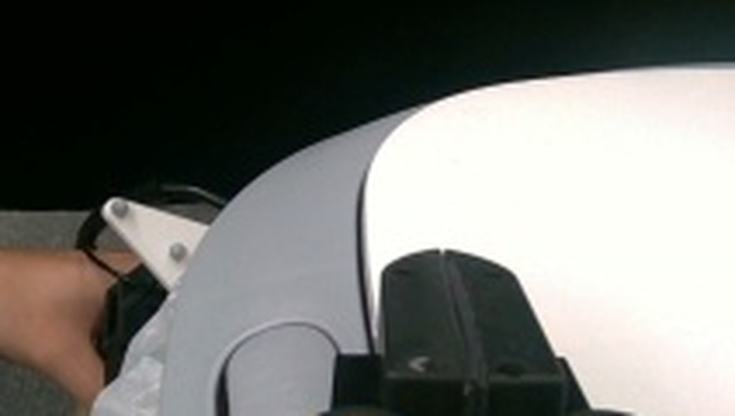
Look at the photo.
Need to know the nearer one: the point at (x=230, y=303) or the point at (x=78, y=251). -> Looks like the point at (x=230, y=303).
The point at (x=254, y=67) is how far from the camera? -> Roughly 1.034 meters from the viewpoint.
What's the depth to the point at (x=327, y=22)? -> It's 0.990 meters away.
The point at (x=91, y=150) and the point at (x=78, y=251): distance? -> I'd say 0.807 meters.
Let me know the depth of the point at (x=528, y=369). -> Looks like 0.079 meters.
